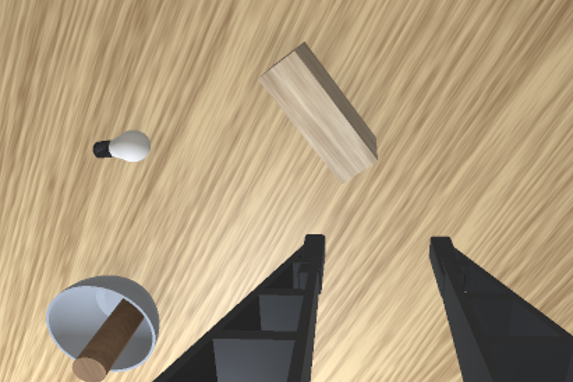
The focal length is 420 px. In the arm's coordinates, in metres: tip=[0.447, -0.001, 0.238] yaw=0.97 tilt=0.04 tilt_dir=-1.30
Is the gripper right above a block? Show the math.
Block: at (321, 113)
Spot straight below the gripper: (369, 85)
Offset right in the picture ≈ -0.039 m
Offset up in the picture ≈ -0.010 m
Picture right, in the arm's axes = (cos(yaw), sin(yaw)) = (cos(0.97), sin(0.97)) = (0.565, 0.825)
Picture up, in the arm's axes = (-sin(yaw), cos(yaw)) = (-0.825, 0.565)
Move = offset right * picture right + offset up * picture up = -0.039 * (0.565, 0.825) + (-0.010) * (-0.825, 0.565) = (-0.014, -0.038) m
New position = tip + move = (0.447, -0.001) + (-0.014, -0.038) = (0.433, -0.039) m
Length of the move = sqrt((-0.014)^2 + (-0.038)^2) = 0.040 m
Lined up (within 0.02 m)? 0.040 >= 0.02, so no
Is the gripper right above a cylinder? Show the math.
Cylinder: at (108, 343)
Spot straight below the gripper: (369, 85)
Offset right in the picture ≈ -0.251 m
Offset up in the picture ≈ -0.245 m
Picture right, in the arm's axes = (cos(yaw), sin(yaw)) = (cos(0.97), sin(0.97)) = (0.565, 0.825)
Picture up, in the arm's axes = (-sin(yaw), cos(yaw)) = (-0.825, 0.565)
Move = offset right * picture right + offset up * picture up = -0.251 * (0.565, 0.825) + (-0.245) * (-0.825, 0.565) = (0.060, -0.345) m
New position = tip + move = (0.447, -0.001) + (0.060, -0.345) = (0.507, -0.346) m
Length of the move = sqrt(0.060^2 + (-0.345)^2) = 0.350 m
Lined up (within 0.02 m)? 0.350 >= 0.02, so no
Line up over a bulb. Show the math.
Bulb: at (124, 147)
Spot straight below the gripper: (369, 85)
Offset right in the picture ≈ -0.225 m
Offset up in the picture ≈ -0.055 m
Picture right, in the arm's axes = (cos(yaw), sin(yaw)) = (cos(0.97), sin(0.97)) = (0.565, 0.825)
Picture up, in the arm's axes = (-sin(yaw), cos(yaw)) = (-0.825, 0.565)
Move = offset right * picture right + offset up * picture up = -0.225 * (0.565, 0.825) + (-0.055) * (-0.825, 0.565) = (-0.082, -0.217) m
New position = tip + move = (0.447, -0.001) + (-0.082, -0.217) = (0.365, -0.218) m
Length of the move = sqrt((-0.082)^2 + (-0.217)^2) = 0.232 m
Lined up before the move (within 0.02 m)? 0.232 >= 0.02, so no
